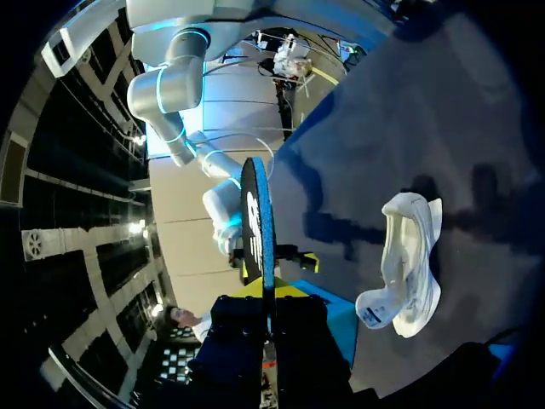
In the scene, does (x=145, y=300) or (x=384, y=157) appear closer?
(x=384, y=157)

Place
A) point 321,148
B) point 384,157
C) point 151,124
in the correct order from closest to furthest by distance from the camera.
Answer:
point 384,157 → point 151,124 → point 321,148

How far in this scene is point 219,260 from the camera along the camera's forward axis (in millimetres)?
2222

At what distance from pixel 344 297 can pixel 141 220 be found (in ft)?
22.86

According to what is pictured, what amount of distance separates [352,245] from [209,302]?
2411mm

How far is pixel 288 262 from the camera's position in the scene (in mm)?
917

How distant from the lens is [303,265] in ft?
0.94

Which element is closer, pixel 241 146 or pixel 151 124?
pixel 151 124

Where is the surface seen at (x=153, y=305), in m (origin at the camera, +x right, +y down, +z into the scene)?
(-4.583, 3.781, 5.189)

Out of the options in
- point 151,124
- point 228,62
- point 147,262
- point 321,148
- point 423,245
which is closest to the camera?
point 423,245

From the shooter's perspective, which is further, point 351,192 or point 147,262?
point 147,262

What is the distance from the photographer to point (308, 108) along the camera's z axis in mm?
1844

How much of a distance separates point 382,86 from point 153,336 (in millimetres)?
8284

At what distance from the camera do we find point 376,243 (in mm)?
370

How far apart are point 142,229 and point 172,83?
6.87 meters

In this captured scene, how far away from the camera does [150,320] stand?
15.417ft

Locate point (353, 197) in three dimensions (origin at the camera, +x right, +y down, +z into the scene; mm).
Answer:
(218, -30, 440)

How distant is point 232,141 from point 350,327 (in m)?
2.22

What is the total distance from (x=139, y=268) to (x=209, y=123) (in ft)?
18.65

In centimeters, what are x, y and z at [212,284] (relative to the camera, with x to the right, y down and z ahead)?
(-79.9, 103.0, 222.1)

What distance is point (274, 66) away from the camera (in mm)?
1922

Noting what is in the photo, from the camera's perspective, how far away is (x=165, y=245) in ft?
6.58

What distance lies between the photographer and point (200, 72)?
31.1cm
